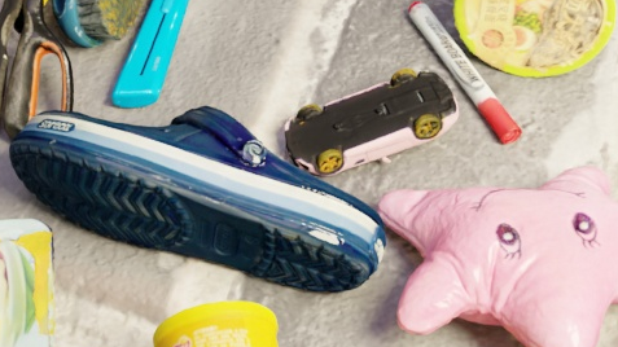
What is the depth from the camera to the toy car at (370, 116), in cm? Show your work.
Opposite edges: (287, 154), (452, 91)
True span across the view ≈ 12.4 cm
Span in the image = √((452 - 287)² + (154 - 91)²) = 177 px
Focal length ≈ 1190 px
Distance = focal length · true span / span in the image = 1190 · 12.4 / 177 = 83.4 cm
